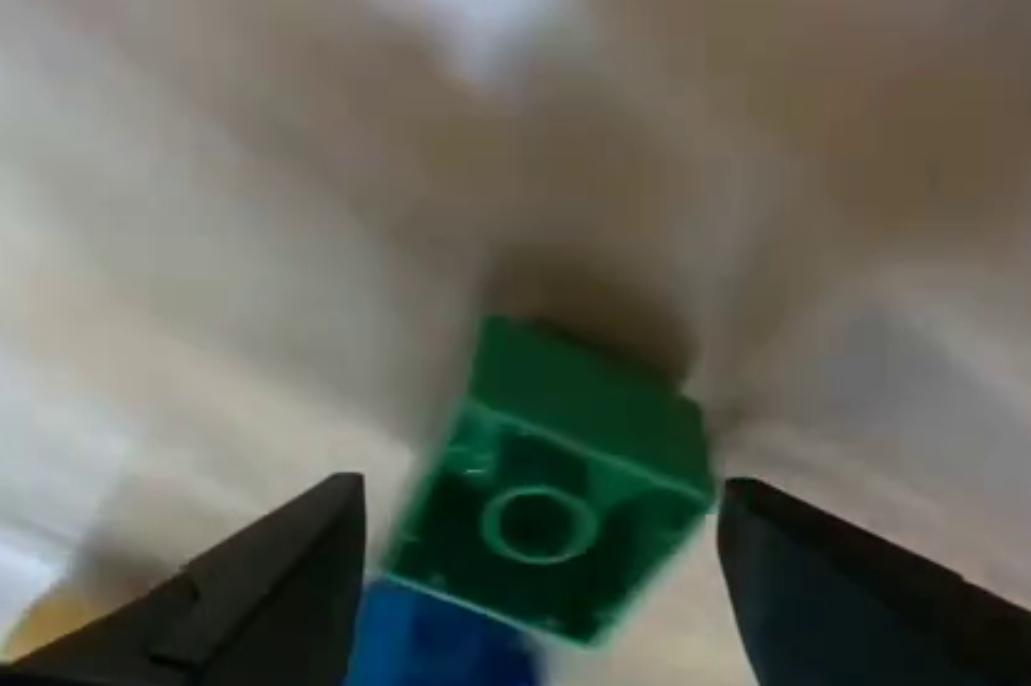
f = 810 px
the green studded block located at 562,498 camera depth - 9.3 centimeters
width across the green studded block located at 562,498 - 3.0 centimeters
